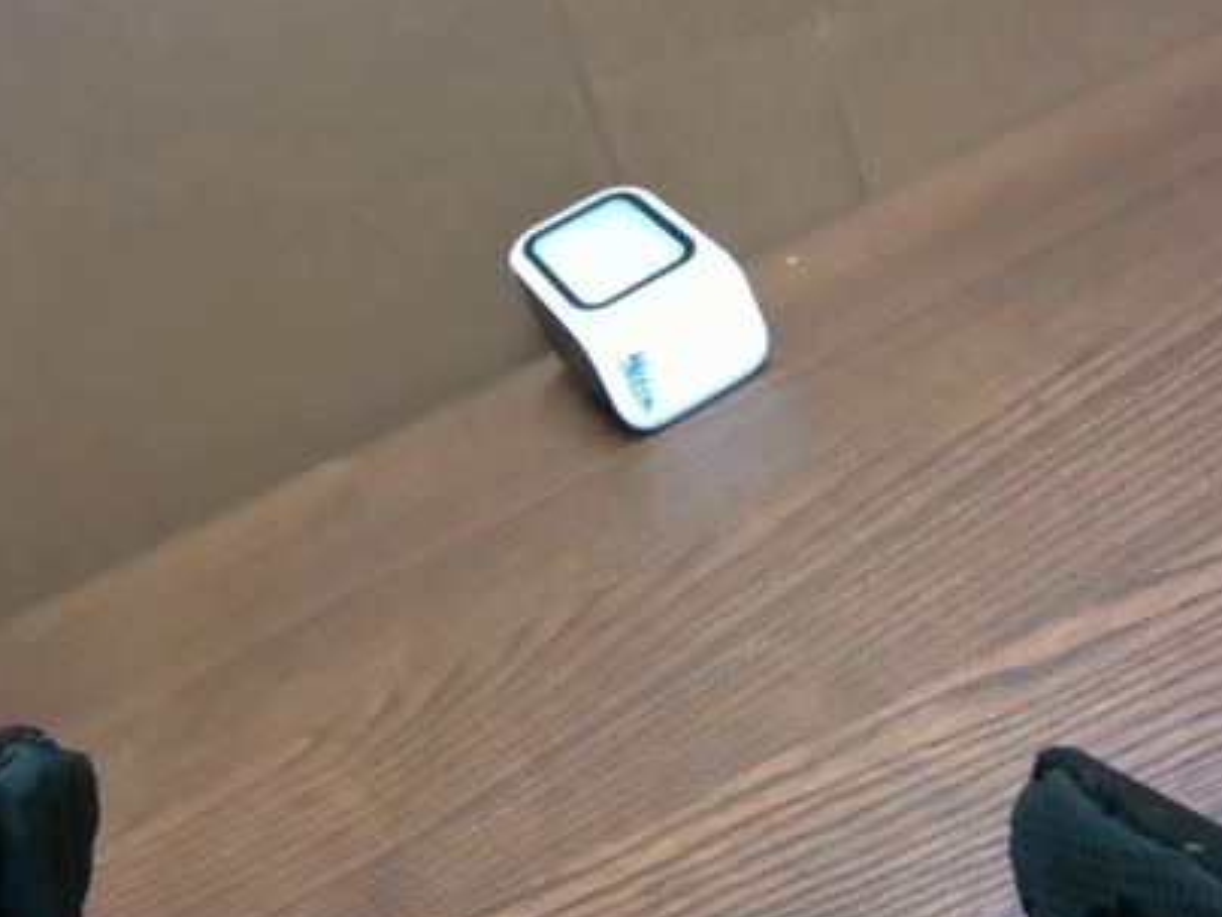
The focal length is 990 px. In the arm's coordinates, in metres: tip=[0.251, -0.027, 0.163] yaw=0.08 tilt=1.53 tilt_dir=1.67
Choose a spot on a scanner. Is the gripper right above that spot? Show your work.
Scanner: pixel (639, 313)
Going straight down, the gripper lands: below the image
Offset right in the image ~ 0.003 m
Offset up in the image ~ 0.383 m
Image right, in the arm's axes = (cos(yaw), sin(yaw)) = (cos(0.08), sin(0.08)) = (0.997, 0.080)
Image up, in the arm's axes = (-sin(yaw), cos(yaw)) = (-0.080, 0.997)
Move = offset right * image right + offset up * image up = 0.003 * (0.997, 0.080) + 0.383 * (-0.080, 0.997) = (-0.028, 0.382) m
New position = tip + move = (0.251, -0.027) + (-0.028, 0.382) = (0.223, 0.355) m
Distance to move = sqrt((-0.028)**2 + 0.382**2) = 0.383 m
Lined up (within 0.02 m)? 0.383 >= 0.02, so no
